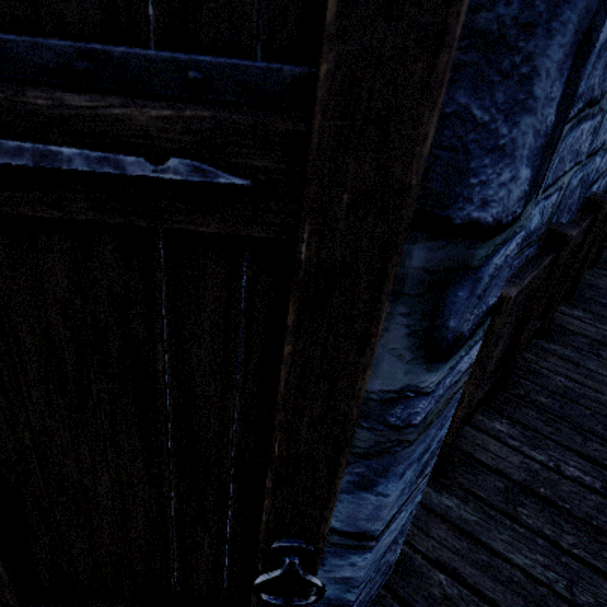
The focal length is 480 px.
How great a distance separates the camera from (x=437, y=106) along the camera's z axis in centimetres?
55

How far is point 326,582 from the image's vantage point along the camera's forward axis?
128 cm

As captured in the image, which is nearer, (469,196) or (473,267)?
(469,196)

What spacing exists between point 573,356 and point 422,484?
2.91m

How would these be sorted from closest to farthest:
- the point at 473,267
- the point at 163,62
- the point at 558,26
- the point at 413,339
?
the point at 163,62
the point at 558,26
the point at 473,267
the point at 413,339

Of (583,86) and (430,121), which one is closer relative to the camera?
(430,121)

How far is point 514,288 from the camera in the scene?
6.67 feet

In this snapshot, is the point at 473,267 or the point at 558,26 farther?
the point at 473,267

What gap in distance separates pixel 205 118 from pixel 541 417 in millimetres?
3158

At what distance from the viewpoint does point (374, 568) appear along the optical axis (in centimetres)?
140

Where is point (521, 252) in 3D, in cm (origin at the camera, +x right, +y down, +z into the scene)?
(105, -23, 244)

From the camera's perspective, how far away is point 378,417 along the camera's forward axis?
98 cm

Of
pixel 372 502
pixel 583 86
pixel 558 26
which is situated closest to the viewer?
pixel 558 26

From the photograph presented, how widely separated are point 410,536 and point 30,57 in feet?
7.57

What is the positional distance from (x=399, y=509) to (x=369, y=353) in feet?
2.58

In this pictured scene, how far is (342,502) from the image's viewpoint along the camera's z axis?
1112 millimetres

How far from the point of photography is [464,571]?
2.10 m

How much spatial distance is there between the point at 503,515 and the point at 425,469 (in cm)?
137

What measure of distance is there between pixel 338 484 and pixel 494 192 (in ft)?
1.81

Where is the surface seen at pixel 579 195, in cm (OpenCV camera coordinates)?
(167, -64, 312)

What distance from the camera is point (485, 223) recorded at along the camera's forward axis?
2.57 feet

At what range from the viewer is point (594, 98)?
224 cm

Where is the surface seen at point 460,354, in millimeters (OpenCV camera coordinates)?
(328, 114, 1034)
